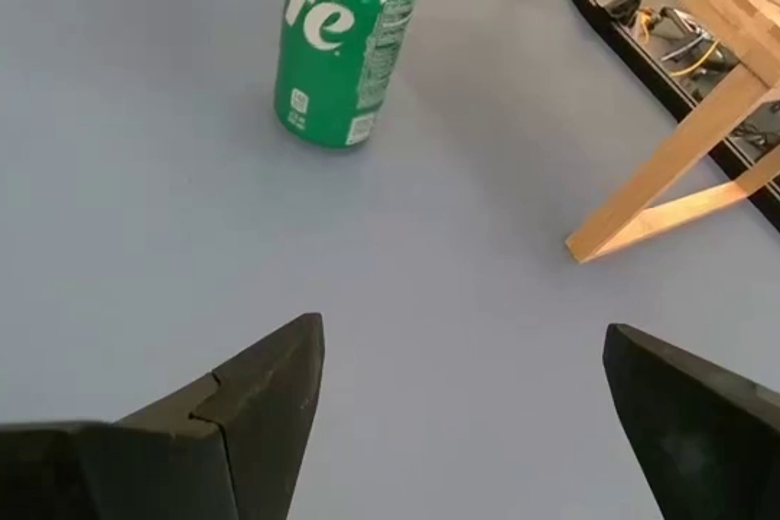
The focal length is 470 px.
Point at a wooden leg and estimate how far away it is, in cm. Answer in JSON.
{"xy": [738, 93], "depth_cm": 21.8}
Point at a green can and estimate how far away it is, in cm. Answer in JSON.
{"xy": [341, 42], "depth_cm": 24.8}
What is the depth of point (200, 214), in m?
0.249
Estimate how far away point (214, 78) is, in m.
0.306
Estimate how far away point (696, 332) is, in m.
0.336
